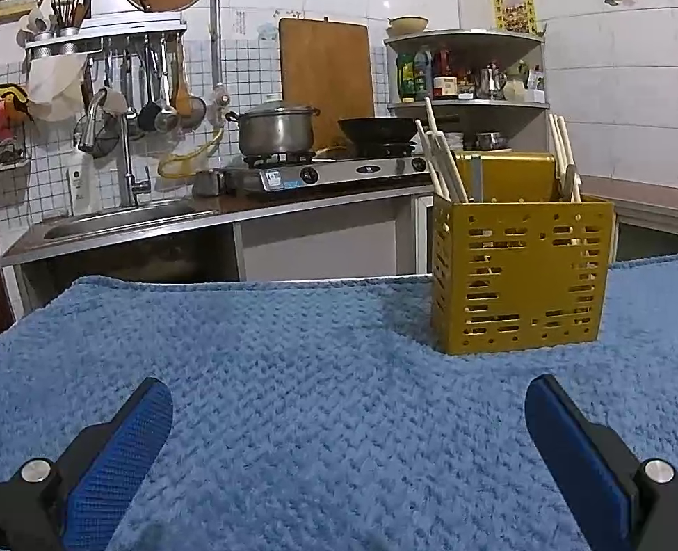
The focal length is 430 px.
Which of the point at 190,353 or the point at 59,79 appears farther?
the point at 59,79

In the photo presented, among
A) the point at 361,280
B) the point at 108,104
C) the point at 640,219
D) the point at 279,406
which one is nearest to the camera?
the point at 279,406

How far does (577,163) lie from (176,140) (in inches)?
65.51

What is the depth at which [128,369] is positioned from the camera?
0.339m

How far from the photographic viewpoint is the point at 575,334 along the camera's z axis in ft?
1.128

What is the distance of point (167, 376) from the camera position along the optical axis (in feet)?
1.085

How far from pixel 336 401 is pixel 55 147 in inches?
57.15

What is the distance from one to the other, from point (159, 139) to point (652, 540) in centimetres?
159.2

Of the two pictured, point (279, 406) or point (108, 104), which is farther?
point (108, 104)

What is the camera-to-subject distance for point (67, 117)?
113.1 cm

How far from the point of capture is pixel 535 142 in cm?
180.5

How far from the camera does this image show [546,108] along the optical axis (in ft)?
5.539

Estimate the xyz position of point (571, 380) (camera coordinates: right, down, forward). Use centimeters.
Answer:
(18.0, 8.3, 29.2)

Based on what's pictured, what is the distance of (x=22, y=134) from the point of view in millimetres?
1137

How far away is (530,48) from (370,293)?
180.1 cm

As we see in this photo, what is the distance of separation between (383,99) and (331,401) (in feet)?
5.954

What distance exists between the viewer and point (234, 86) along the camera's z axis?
4.925ft

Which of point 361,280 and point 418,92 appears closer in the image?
point 361,280

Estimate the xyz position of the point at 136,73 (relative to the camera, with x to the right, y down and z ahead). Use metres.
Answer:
(-0.712, -0.700, 1.265)

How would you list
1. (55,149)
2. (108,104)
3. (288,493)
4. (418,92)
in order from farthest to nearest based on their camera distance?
(418,92)
(55,149)
(108,104)
(288,493)

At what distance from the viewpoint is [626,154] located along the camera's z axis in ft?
4.695

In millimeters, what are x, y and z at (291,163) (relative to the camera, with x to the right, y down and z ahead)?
(-144, -333, 1253)

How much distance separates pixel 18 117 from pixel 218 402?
1370 mm
